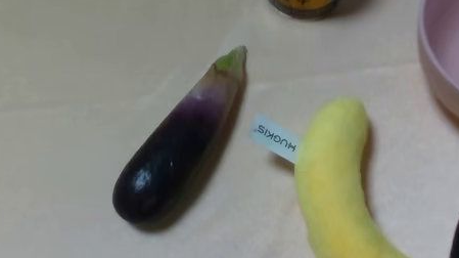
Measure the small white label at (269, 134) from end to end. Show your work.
Physical size ~ 3.4 cm
Edges: (253, 125), (297, 151)
Apparent size = sqrt((297 - 253)**2 + (151 - 125)**2) = 51 px
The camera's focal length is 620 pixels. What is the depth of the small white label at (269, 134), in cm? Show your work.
Distance from the camera = focal length * physical size / apparent size = 620 * 3.4 / 51 = 41.3 cm
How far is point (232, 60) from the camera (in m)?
0.457
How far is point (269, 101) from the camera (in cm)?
45.9
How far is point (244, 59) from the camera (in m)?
0.475
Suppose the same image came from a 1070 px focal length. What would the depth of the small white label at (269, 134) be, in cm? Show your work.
Distance from the camera = focal length * physical size / apparent size = 1070 * 3.4 / 51 = 71.3 cm
